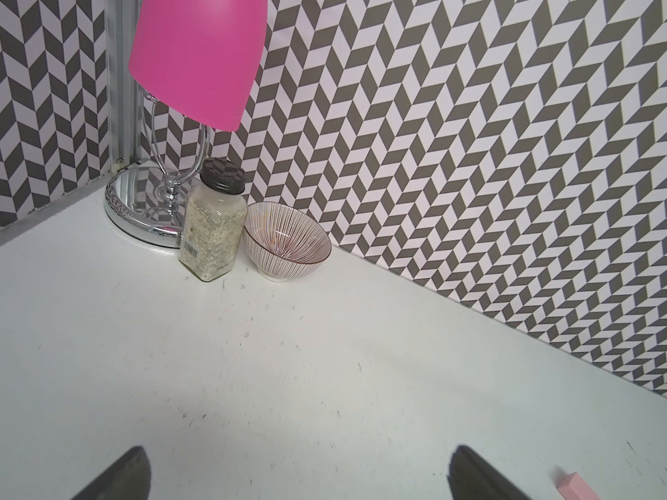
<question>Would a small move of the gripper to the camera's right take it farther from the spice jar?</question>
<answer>yes</answer>
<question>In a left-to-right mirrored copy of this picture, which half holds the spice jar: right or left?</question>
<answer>right</answer>
